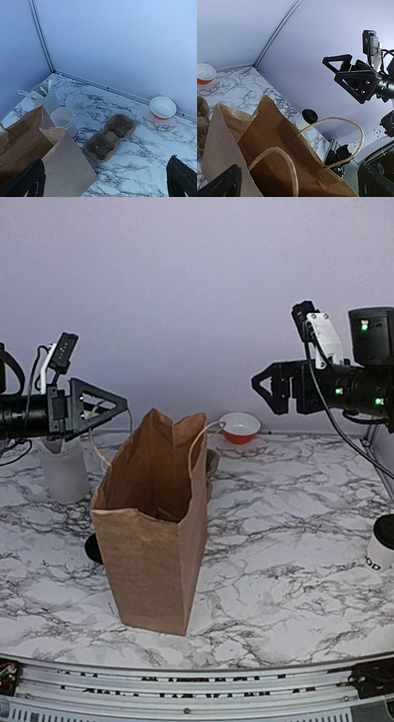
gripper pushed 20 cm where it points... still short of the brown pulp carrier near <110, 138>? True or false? true
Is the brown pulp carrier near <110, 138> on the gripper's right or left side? right
